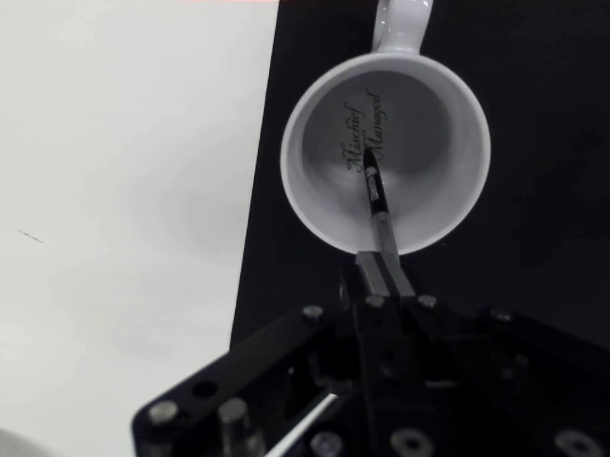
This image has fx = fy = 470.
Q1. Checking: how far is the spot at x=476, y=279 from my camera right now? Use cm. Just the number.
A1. 33.8

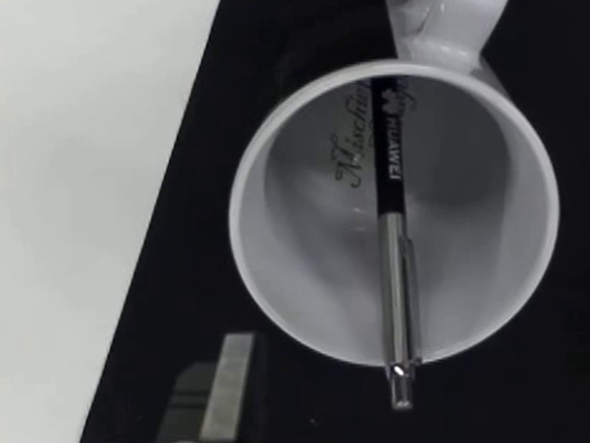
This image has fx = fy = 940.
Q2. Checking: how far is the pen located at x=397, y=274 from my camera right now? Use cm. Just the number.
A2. 26.8

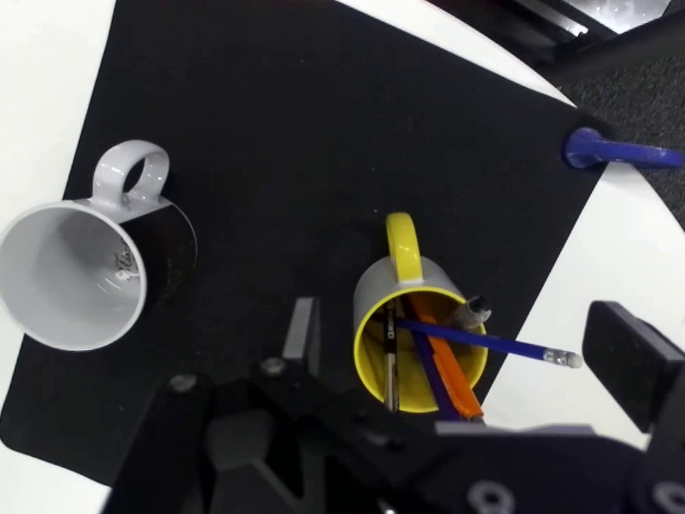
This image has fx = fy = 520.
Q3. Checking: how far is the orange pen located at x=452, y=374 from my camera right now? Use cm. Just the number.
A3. 30.4

